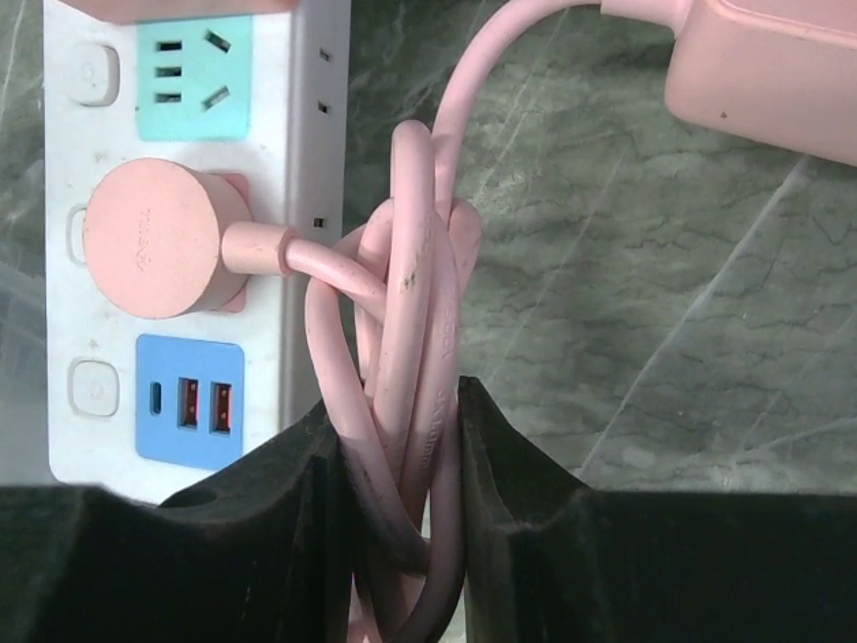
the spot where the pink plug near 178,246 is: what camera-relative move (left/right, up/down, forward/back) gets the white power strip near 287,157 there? left 2.2 centimeters; down 2.2 centimeters; back 0.9 centimeters
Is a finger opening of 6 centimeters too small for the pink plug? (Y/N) N
